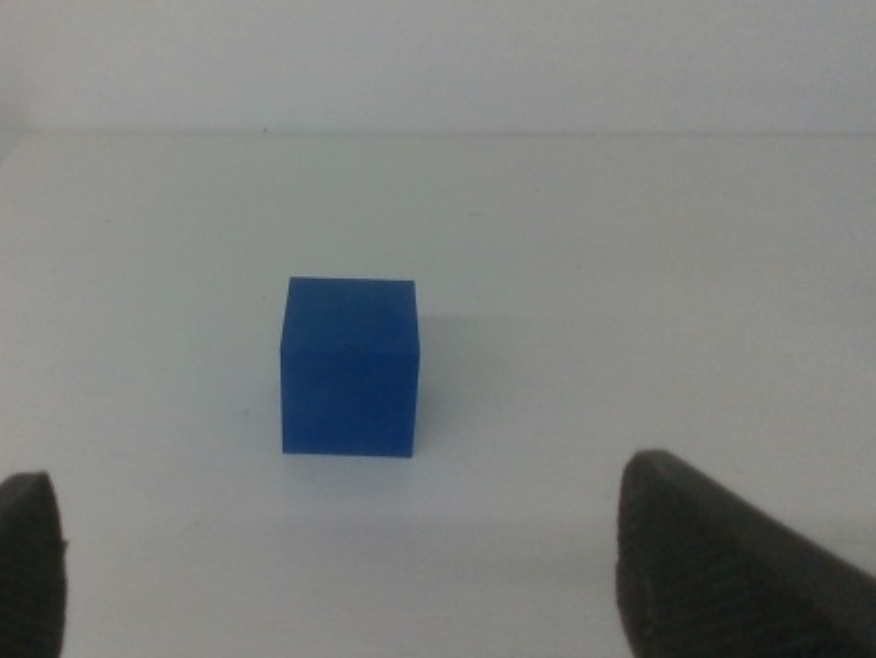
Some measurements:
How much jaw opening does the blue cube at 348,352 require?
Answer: 2 in
